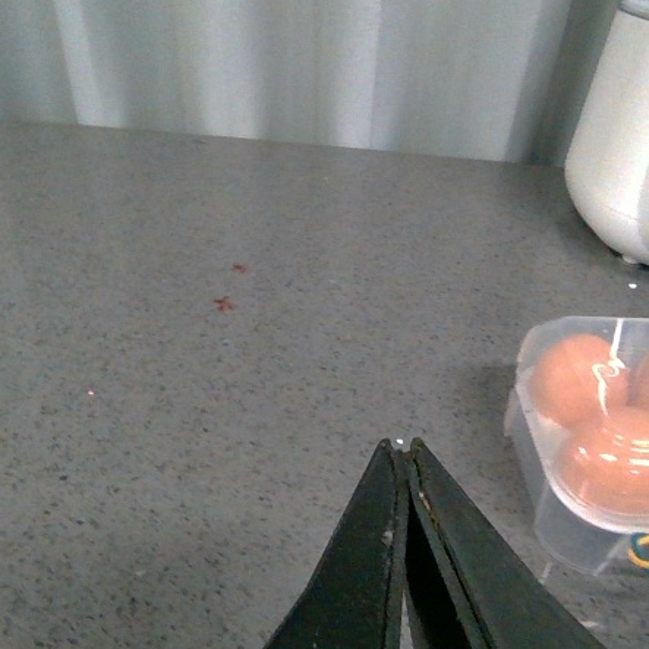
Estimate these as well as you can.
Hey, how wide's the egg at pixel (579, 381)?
4.0 cm

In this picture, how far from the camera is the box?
21.6 cm

